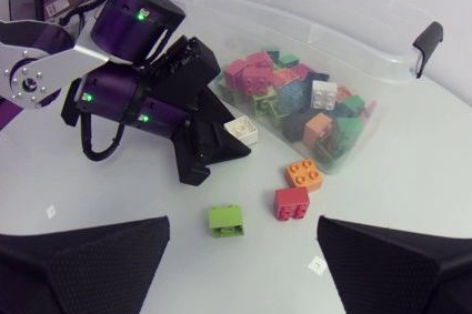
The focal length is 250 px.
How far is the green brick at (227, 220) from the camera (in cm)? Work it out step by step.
True size ≈ 3.3 cm
Edges: (207, 222), (243, 219)
Size in the image = √((243 − 207)² + (222 − 219)²) = 36 px
Distance = focal length × true size ÷ size in the image = 250 × 3.3 ÷ 36 = 22.9 cm
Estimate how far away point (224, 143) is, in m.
0.261
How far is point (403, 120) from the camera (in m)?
0.339
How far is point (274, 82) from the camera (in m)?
0.248
